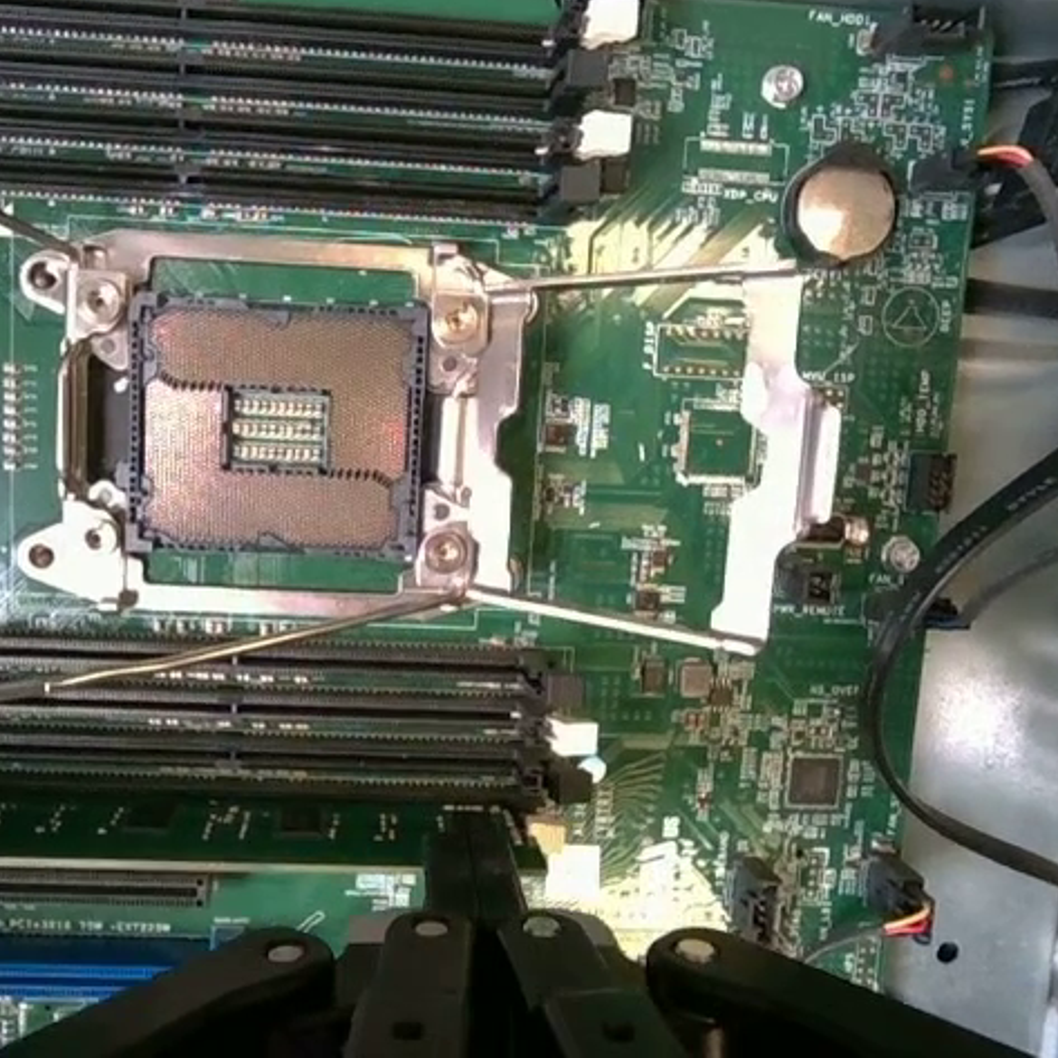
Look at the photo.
<question>which direction does the ram need to be dragged to reach the white clip, right or left?
1: right
2: left</question>
<answer>1</answer>
<question>is a 5 cm opening between the fingers wide enough for the open CPU socket?
1: No
2: Yes</question>
<answer>1</answer>
<question>How must the open CPU socket at (x=276, y=432) translate in the camera frame (left/right, up/down, forward/back) to arrive where the white clip at (x=575, y=873) is?
1: right: 6.4 cm, up: 9.6 cm, forward: 1.5 cm
2: left: 6.4 cm, down: 9.6 cm, forward: 1.5 cm
3: right: 6.4 cm, down: 9.6 cm, forward: 1.5 cm
4: left: 6.4 cm, up: 9.6 cm, forward: 1.5 cm</question>
<answer>3</answer>
<question>Down or up: in the picture, where is the ram compared with the open CPU socket?
1: down
2: up</question>
<answer>1</answer>
